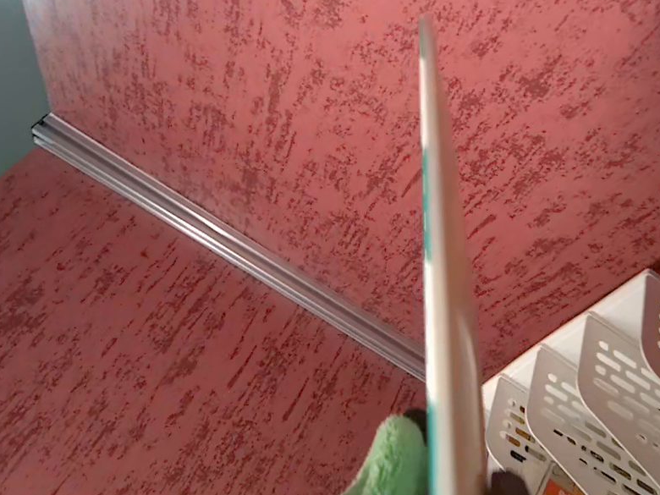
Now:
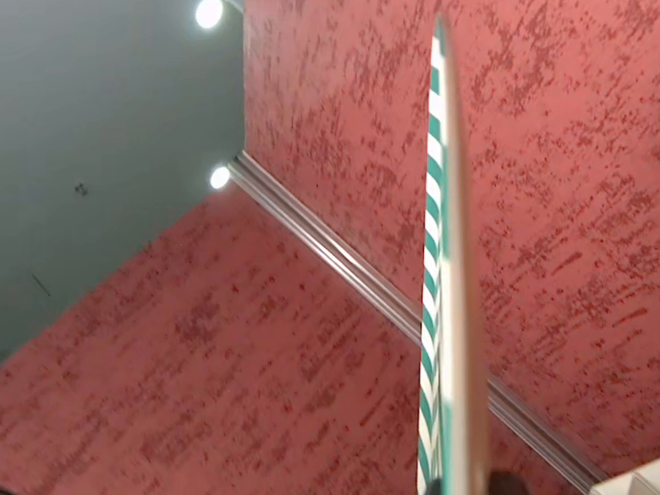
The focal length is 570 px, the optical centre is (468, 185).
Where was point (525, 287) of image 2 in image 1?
[379, 214]
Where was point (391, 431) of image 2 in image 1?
[263, 387]
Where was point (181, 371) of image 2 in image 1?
[3, 367]
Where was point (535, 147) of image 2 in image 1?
[359, 60]
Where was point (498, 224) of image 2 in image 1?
[340, 151]
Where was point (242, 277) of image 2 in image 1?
[68, 253]
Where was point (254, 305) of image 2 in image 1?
[87, 281]
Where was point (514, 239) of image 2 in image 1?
[359, 164]
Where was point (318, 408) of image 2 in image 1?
[178, 377]
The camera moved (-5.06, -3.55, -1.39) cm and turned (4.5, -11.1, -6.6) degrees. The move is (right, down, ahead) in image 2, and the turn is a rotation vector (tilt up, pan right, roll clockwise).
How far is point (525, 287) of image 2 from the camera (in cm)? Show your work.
In image 1: (379, 214)
Lens distortion: small, but non-square pixels can throw off triangulation
Depth ≈ 70.3 cm
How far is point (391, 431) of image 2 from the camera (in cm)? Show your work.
In image 1: (263, 387)
Lens distortion: small, but non-square pixels can throw off triangulation
Depth ≈ 85.4 cm
